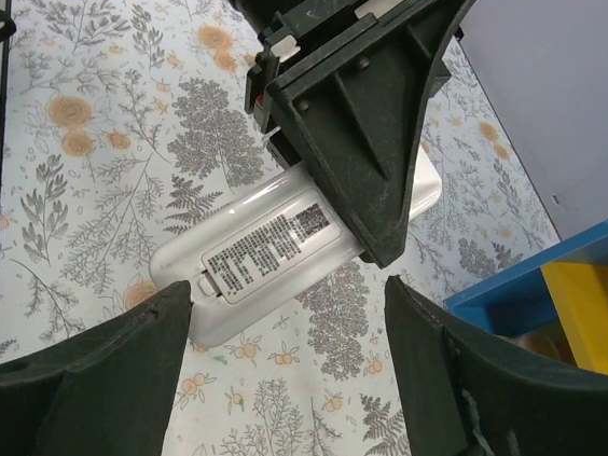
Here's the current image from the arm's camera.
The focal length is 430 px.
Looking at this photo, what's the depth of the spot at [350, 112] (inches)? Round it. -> 6
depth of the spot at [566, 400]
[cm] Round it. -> 5
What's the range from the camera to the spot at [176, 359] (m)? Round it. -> 0.13
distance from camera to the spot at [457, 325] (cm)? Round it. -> 10
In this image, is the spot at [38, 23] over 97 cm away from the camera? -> No.
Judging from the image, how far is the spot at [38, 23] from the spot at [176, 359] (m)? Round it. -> 0.49
